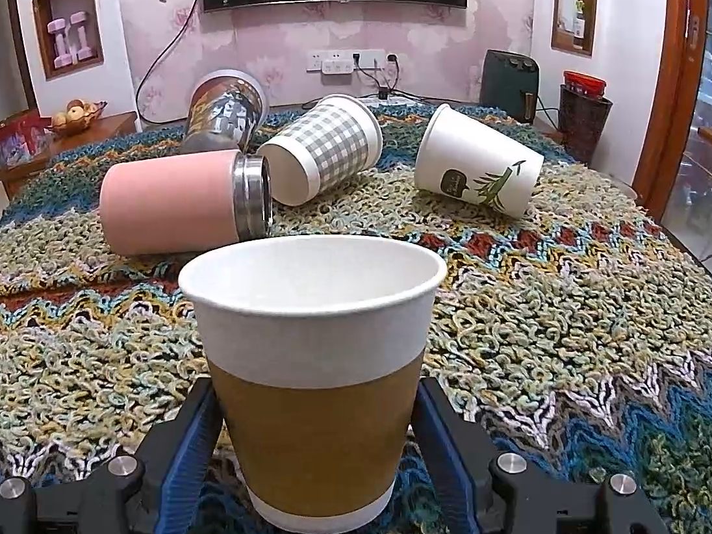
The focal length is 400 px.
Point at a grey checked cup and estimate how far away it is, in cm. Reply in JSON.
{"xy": [322, 149], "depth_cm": 26.6}
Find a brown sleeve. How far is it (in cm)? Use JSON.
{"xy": [316, 447], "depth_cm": 9.0}
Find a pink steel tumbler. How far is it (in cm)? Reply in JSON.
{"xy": [182, 208], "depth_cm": 21.8}
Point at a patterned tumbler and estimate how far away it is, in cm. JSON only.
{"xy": [225, 110], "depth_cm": 32.0}
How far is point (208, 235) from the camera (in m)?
0.228
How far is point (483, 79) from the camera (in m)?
1.415
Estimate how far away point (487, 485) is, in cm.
6.8
